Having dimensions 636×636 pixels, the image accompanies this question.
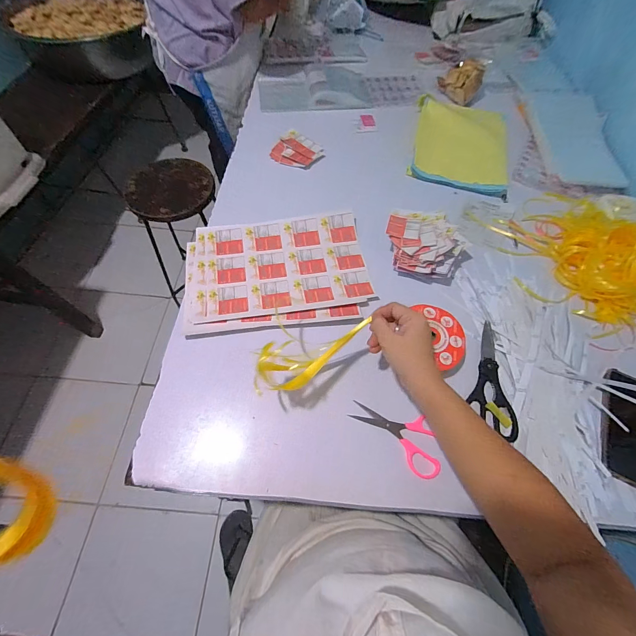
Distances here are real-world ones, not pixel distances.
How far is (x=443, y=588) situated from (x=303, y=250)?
1.661ft

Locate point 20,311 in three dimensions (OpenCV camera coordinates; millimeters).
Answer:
(-1058, -24, 1093)

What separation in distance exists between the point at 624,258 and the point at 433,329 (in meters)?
0.373

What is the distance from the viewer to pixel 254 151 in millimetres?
707

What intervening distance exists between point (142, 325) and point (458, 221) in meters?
1.443

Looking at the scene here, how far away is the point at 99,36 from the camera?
49.60 inches

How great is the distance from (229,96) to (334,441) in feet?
3.203

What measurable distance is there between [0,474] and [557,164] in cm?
124.5

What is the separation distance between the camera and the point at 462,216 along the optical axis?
66.0 centimetres

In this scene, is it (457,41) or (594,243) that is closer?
(594,243)

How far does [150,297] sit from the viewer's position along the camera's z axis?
1525 mm

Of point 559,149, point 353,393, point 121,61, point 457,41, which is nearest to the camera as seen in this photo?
point 353,393

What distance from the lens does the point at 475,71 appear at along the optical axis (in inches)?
31.73

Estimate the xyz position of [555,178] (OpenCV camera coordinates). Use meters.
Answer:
(0.529, -0.311, 0.685)

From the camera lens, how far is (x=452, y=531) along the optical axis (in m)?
0.496

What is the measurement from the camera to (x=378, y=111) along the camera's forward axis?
0.823 metres

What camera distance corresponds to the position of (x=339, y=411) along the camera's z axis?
0.459 meters

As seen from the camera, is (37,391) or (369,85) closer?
(369,85)

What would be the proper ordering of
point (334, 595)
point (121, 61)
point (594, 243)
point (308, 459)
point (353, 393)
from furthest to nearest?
1. point (121, 61)
2. point (594, 243)
3. point (353, 393)
4. point (308, 459)
5. point (334, 595)

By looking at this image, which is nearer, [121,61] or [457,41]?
[457,41]

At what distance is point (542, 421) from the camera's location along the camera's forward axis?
449mm

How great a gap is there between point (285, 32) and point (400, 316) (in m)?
1.152

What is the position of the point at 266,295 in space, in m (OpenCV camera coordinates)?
(-0.091, -0.040, 0.544)
